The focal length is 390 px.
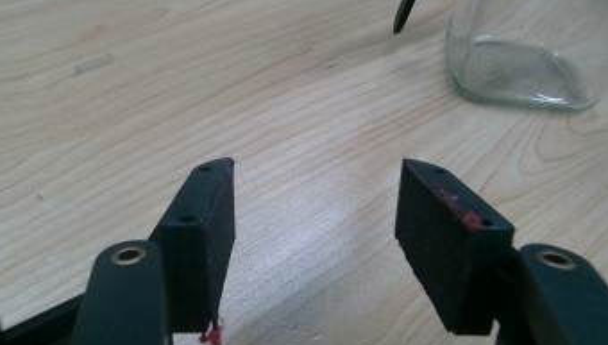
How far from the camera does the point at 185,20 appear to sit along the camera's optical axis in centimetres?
24.4

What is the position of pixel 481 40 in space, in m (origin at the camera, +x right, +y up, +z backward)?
(0.082, 0.062, -0.185)

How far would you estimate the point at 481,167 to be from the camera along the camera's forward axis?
0.17 meters

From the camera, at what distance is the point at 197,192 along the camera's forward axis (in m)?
0.08

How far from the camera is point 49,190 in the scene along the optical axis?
148 millimetres

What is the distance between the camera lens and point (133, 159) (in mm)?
163

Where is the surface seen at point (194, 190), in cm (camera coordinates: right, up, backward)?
(-2.4, -0.4, -8.3)

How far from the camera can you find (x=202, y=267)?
0.234 feet

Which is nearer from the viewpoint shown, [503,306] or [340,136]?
[503,306]

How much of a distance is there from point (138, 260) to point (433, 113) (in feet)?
0.55

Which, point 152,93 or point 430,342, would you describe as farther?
point 152,93

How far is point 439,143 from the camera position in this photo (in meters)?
0.18

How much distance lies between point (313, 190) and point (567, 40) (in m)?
0.13

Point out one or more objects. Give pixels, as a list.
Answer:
- square clear glass jar [557, 29]

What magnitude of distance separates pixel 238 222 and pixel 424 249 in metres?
0.07

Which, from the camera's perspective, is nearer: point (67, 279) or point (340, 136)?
point (67, 279)

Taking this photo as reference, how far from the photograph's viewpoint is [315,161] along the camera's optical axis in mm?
169

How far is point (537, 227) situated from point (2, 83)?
0.26m
